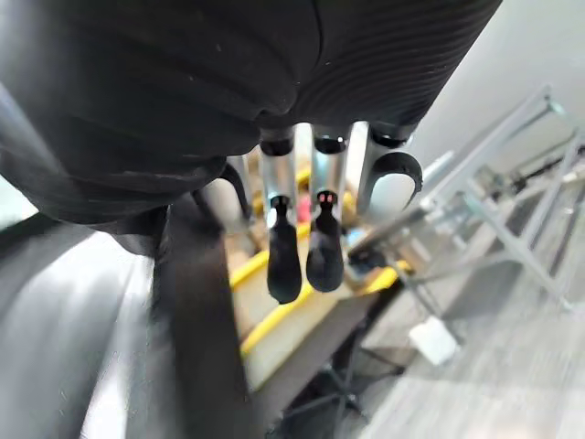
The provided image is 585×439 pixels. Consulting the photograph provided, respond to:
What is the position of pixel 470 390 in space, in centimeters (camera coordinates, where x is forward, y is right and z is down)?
(97.9, 65.1, 56.3)

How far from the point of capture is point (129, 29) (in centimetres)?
3.6

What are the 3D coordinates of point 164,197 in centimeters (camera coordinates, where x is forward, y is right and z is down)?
(7.3, -3.2, -0.9)

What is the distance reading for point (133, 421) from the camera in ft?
0.329

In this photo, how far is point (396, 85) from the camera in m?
0.078

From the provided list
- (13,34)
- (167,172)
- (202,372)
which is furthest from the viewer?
(202,372)

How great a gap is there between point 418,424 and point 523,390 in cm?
37.4

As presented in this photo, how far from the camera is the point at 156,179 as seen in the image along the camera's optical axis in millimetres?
66

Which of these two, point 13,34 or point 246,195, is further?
point 246,195

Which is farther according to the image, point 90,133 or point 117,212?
point 117,212

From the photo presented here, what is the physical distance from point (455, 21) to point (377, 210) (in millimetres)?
74

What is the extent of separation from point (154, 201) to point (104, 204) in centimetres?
1.1

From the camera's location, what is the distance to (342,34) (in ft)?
0.184

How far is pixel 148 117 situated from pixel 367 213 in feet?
0.325

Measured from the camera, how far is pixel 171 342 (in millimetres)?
110

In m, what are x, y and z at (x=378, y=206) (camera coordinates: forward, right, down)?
(0.122, 0.041, -0.011)

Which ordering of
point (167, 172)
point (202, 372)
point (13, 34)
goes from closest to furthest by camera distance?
point (13, 34), point (167, 172), point (202, 372)

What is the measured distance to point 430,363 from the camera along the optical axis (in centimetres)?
126.5

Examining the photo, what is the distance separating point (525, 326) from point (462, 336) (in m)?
0.275

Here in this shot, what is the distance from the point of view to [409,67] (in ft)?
0.235

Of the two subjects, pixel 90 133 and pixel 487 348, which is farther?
pixel 487 348

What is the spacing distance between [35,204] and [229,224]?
0.079m

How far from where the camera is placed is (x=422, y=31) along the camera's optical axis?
62 millimetres
